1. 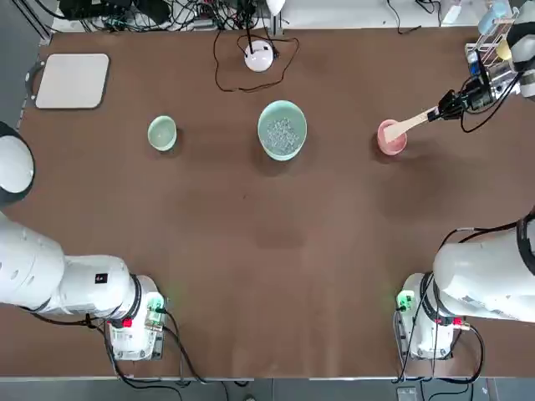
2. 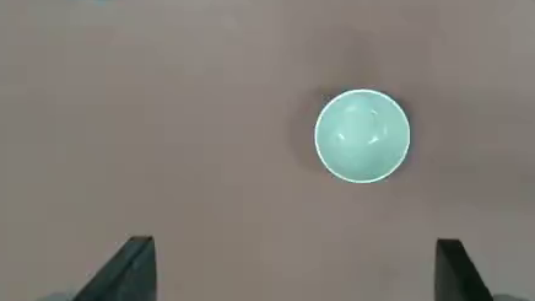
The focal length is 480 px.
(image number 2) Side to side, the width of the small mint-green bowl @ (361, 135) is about 4.9 inches.
